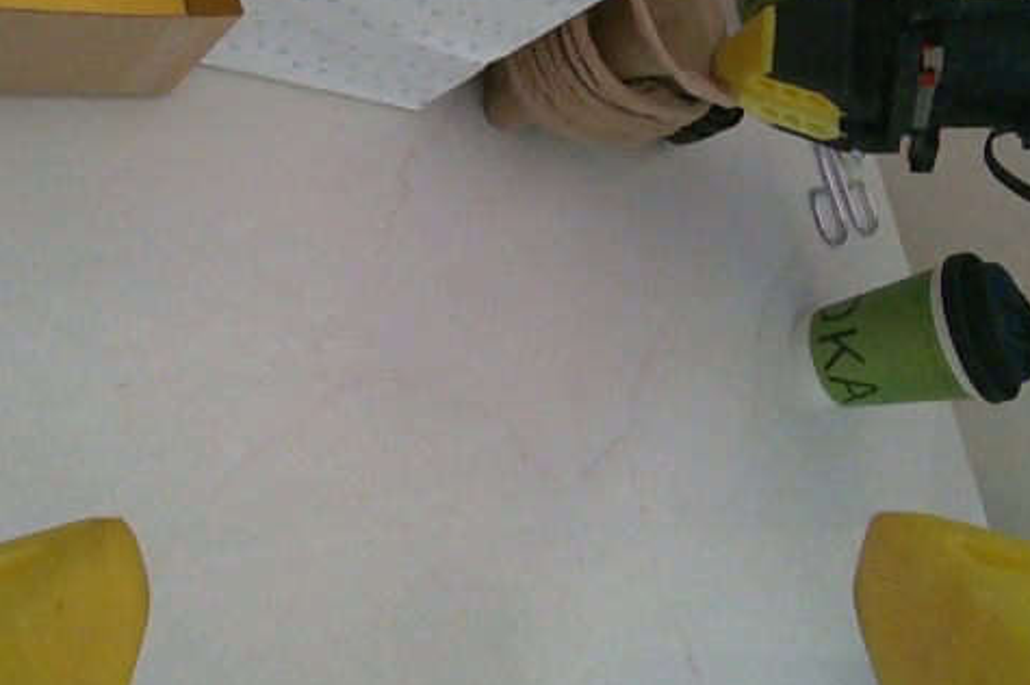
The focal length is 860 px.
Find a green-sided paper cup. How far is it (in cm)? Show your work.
Location: (953, 332)
Edges: (897, 282), (943, 399)
Size in the image = √((943 − 897)² + (399 − 282)²) = 126 px
Actual size ≈ 7.2 cm
Depth = focal length × actual size ÷ size in the image = 860 × 7.2 ÷ 126 = 49.1 cm
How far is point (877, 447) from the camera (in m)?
0.595
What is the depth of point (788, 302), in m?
0.568
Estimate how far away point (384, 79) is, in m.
0.344
